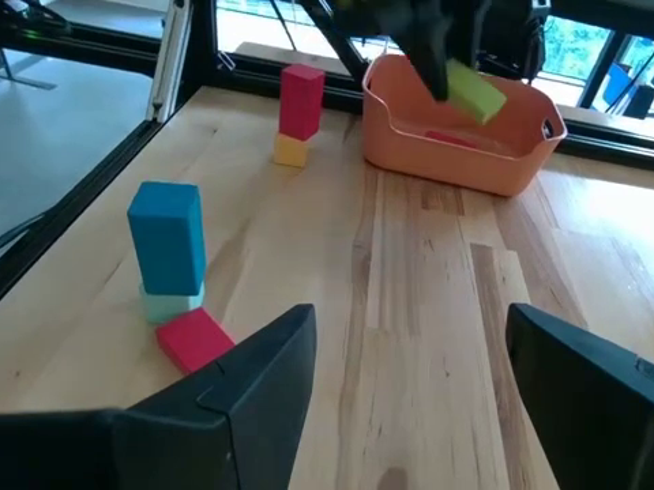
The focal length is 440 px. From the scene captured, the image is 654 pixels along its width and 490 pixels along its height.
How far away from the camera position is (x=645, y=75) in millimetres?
2420

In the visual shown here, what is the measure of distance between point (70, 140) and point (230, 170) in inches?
75.56

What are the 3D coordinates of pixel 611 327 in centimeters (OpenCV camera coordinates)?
(22.6, 6.6, 32.9)

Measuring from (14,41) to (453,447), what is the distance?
660mm

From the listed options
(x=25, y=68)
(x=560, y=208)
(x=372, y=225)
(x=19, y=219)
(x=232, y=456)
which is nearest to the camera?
(x=232, y=456)

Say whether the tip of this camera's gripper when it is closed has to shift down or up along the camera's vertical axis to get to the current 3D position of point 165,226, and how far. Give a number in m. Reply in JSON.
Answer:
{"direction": "up", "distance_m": 0.028}

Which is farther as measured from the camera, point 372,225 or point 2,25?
point 2,25

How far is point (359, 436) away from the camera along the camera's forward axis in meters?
0.249

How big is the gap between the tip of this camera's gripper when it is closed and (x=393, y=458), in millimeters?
166

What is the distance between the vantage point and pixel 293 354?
86 millimetres

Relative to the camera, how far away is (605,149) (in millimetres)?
543

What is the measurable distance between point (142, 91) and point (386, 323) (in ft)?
8.305

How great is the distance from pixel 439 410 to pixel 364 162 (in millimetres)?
283

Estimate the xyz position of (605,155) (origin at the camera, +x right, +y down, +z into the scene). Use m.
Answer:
(0.367, -0.118, 0.546)

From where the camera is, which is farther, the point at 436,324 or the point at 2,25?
the point at 2,25

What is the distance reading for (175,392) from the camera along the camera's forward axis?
0.067 meters

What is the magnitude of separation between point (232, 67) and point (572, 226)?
0.443 meters

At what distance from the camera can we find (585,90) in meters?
2.352

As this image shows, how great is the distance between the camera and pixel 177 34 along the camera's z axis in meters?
0.495

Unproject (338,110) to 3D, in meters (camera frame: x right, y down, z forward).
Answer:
(0.016, -0.169, 0.560)

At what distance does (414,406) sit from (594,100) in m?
2.761

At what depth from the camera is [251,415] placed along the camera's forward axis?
6.7 cm

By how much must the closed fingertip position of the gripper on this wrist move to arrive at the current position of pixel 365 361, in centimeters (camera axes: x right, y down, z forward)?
(0.3, 5.6, 17.8)

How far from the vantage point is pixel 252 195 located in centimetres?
40.8

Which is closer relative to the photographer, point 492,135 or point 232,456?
point 232,456

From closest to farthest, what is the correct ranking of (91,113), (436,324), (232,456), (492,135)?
(232,456), (436,324), (492,135), (91,113)

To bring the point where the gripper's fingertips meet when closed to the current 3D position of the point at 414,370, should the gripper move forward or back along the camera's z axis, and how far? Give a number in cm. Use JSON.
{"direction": "forward", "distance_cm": 17.6}
